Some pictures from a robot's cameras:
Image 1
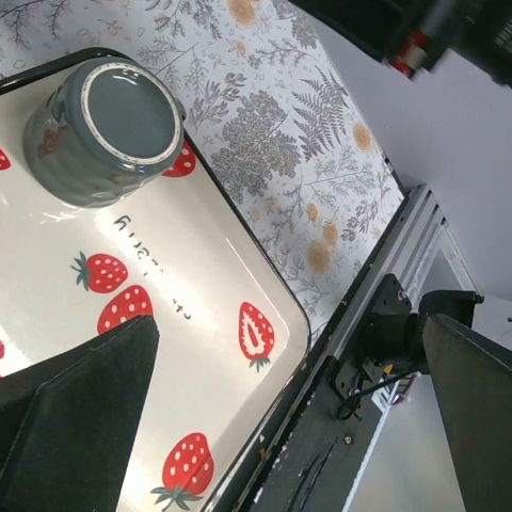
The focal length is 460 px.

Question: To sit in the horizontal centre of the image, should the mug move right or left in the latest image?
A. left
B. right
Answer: B.

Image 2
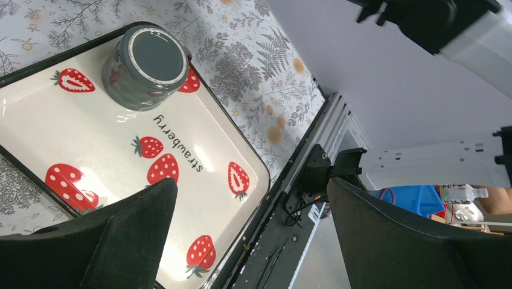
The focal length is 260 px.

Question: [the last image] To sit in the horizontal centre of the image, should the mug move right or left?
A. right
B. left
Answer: A.

